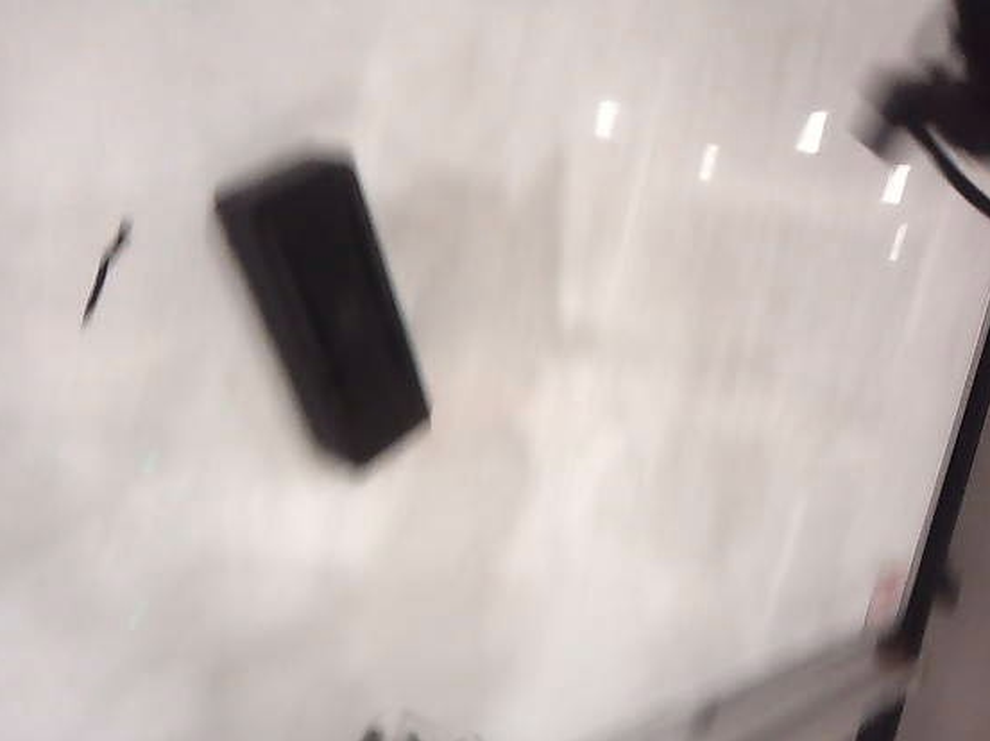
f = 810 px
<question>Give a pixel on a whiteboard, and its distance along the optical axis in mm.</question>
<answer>(629, 448), 527 millimetres</answer>
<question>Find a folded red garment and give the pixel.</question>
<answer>I don't see a folded red garment.</answer>
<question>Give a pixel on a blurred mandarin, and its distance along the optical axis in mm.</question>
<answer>I can't see the blurred mandarin here.</answer>
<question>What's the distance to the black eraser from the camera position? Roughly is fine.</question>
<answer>317 millimetres.</answer>
